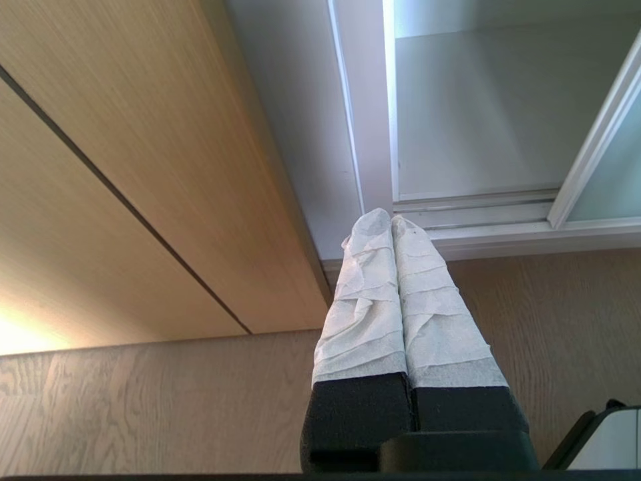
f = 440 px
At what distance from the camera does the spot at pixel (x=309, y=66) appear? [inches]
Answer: 17.1 inches.
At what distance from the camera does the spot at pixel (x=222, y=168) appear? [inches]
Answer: 15.3 inches.
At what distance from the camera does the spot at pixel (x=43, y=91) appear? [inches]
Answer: 12.5 inches.
